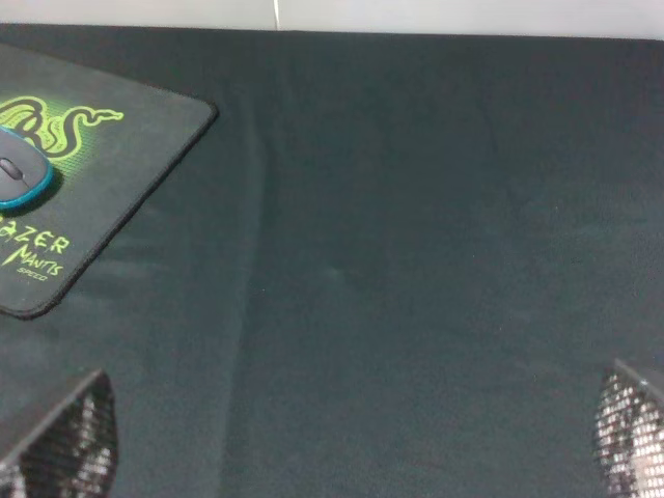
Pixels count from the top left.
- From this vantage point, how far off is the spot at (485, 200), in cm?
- 48.2 cm.
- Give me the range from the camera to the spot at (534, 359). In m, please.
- 0.395 m.
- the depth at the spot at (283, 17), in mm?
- 635 mm.
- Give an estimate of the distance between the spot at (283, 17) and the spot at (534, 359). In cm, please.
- 42.6 cm.
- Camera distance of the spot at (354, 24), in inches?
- 25.0 in.
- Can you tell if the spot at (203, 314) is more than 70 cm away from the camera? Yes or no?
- No.
